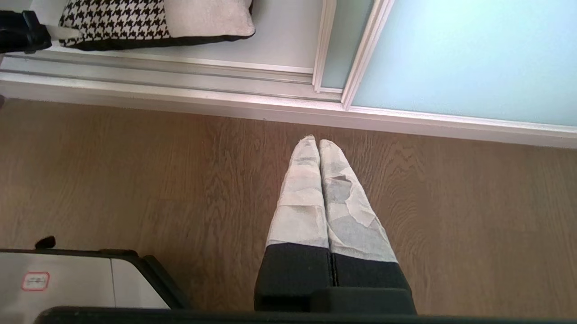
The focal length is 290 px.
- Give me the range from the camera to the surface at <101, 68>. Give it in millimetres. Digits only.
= 680
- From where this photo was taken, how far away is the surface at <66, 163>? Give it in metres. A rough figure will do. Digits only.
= 0.68
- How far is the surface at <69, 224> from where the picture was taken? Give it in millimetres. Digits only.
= 642
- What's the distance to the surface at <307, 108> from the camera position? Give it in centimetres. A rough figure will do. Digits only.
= 67
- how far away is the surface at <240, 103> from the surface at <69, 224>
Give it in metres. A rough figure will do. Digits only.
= 0.47
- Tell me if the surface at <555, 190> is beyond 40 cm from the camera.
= yes
